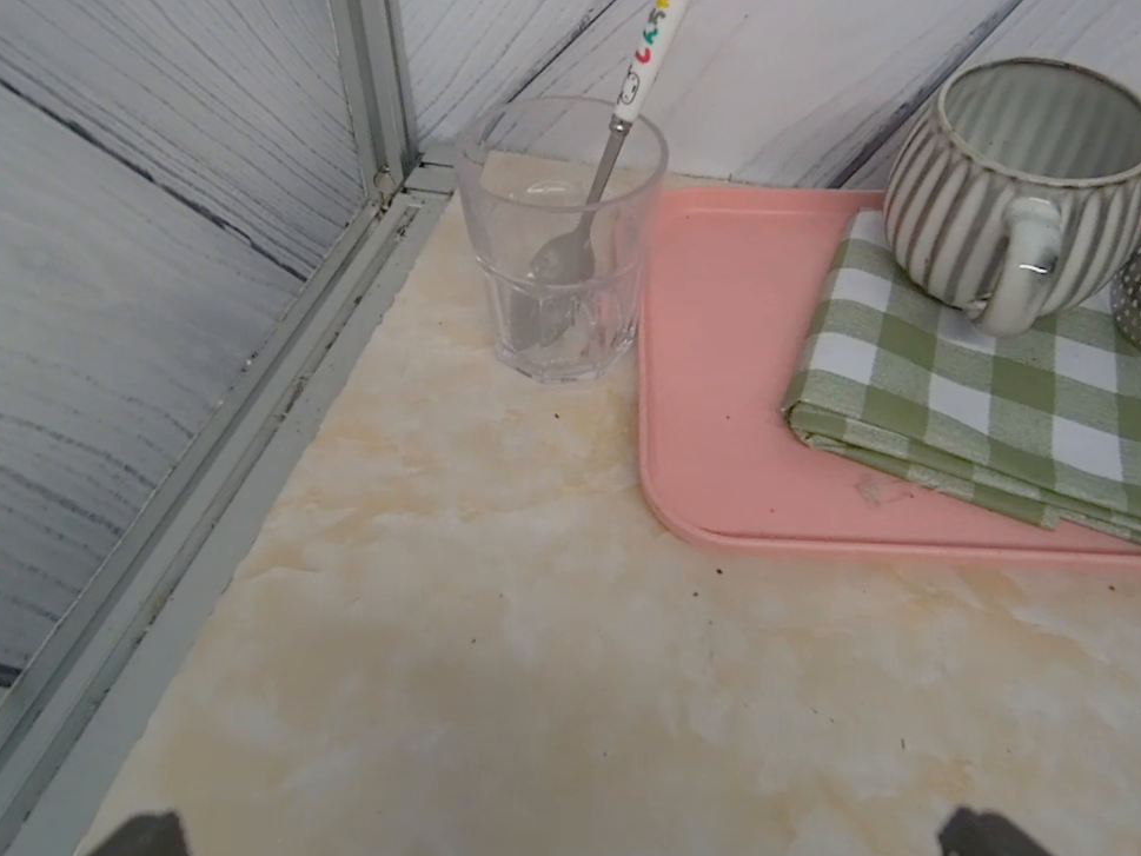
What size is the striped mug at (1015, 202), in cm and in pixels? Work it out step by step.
Physical size ~ 12.1 cm
Opposite edges: (956, 309), (1089, 70)
Apparent size = sqrt((1089 - 956)**2 + (309 - 70)**2) = 274 px
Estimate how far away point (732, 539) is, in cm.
28.0
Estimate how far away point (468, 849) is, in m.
0.223
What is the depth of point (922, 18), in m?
0.376
